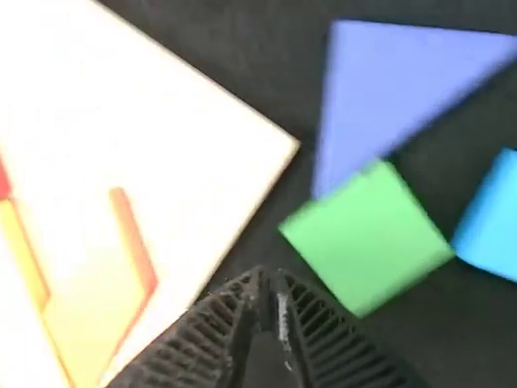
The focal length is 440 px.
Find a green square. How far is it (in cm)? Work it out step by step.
Position in the image: (365, 235)
Edge pixels: (317, 274), (418, 202)
Apparent size = sqrt((418 - 317)^2 + (274 - 202)^2) = 124 px
Real size ≈ 3.8 cm
Depth = focal length * real size / apparent size = 440 * 3.8 / 124 = 13.5 cm
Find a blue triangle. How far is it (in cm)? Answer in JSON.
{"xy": [399, 81], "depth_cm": 11.9}
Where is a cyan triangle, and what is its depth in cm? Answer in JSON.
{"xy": [513, 226], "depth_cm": 13.0}
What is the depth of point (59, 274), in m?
0.140
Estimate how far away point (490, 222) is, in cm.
13.0
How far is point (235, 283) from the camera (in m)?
0.120
